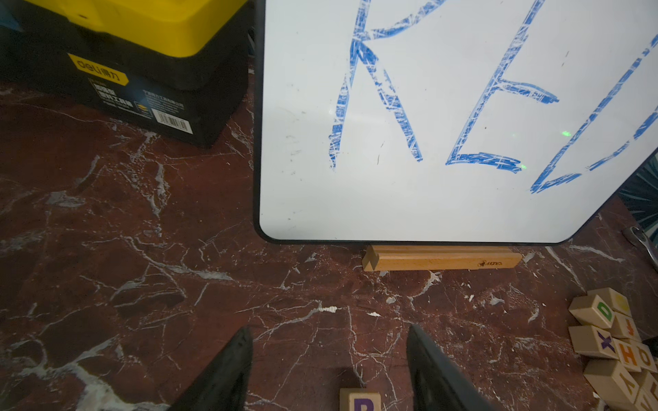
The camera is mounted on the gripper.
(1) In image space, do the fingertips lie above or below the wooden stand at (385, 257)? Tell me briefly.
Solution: In the 2D image, the fingertips are below the wooden stand at (385, 257).
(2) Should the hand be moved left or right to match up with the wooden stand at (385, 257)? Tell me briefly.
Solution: Looks like right.
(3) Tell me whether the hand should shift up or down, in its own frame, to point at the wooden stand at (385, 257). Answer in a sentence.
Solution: It's down in the gripper's frame.
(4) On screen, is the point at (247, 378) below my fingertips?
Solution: Yes.
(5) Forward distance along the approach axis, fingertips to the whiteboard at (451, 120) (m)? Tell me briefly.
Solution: About 0.131 m.
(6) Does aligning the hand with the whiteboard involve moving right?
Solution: yes
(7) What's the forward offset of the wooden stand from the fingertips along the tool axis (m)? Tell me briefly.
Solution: 0.121 m along the approach axis.
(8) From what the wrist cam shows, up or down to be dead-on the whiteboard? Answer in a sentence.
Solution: The answer is up.
